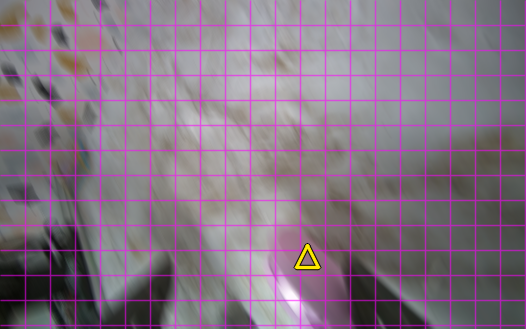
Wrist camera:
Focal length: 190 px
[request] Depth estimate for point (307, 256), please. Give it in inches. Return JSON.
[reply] {"estimate_in": 4.2}
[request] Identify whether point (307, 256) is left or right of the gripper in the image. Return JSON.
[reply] {"estimate": "right"}
